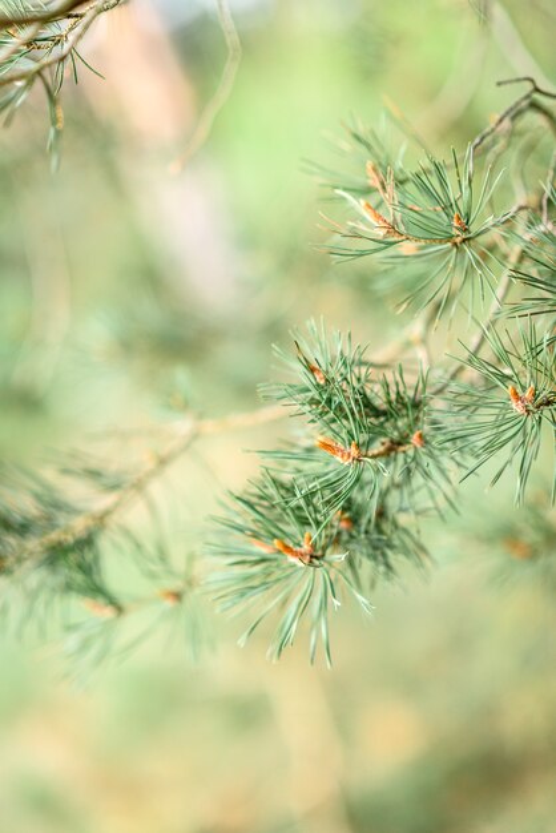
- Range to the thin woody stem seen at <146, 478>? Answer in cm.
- Roughly 56.0 cm.
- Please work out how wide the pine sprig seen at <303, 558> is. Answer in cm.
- Roughly 8.8 cm.
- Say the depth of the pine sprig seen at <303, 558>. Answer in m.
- Roughly 0.443 m.
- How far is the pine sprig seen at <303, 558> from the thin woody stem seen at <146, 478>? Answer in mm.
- Roughly 142 mm.
